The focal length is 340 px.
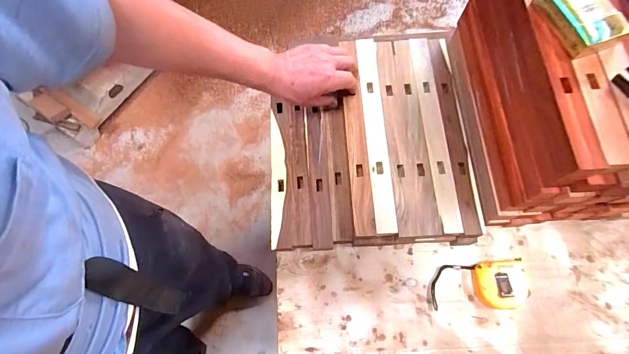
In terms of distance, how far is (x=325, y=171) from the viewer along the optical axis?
0.526m

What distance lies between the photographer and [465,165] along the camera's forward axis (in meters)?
0.498

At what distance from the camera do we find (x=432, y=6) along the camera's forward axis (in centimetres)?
157.0

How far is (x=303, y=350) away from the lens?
472 mm

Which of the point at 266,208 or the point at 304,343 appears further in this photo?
the point at 266,208

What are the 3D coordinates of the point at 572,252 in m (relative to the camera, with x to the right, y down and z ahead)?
(0.386, 0.113, 0.505)

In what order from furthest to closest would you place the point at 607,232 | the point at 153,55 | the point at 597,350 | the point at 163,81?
the point at 163,81 > the point at 607,232 > the point at 597,350 > the point at 153,55

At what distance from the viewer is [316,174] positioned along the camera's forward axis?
526 mm

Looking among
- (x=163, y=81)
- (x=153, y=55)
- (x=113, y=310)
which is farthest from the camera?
(x=163, y=81)

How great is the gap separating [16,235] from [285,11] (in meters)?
1.624

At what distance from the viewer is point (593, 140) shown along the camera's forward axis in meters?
0.342

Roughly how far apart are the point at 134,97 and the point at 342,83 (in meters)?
1.259

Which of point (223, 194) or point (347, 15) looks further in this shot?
point (347, 15)

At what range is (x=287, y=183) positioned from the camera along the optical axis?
0.525m

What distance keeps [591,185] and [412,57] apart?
0.312 metres

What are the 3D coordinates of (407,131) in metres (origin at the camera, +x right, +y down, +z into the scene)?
(0.141, -0.069, 0.511)

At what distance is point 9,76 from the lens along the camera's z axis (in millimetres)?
233

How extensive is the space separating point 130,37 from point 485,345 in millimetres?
583

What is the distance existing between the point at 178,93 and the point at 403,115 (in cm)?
123.5

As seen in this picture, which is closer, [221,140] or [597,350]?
[597,350]

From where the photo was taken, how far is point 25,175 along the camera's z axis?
0.214m

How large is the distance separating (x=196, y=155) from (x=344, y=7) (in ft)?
3.177

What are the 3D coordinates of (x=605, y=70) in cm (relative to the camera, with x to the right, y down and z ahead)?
(31.6, -11.6, 36.7)
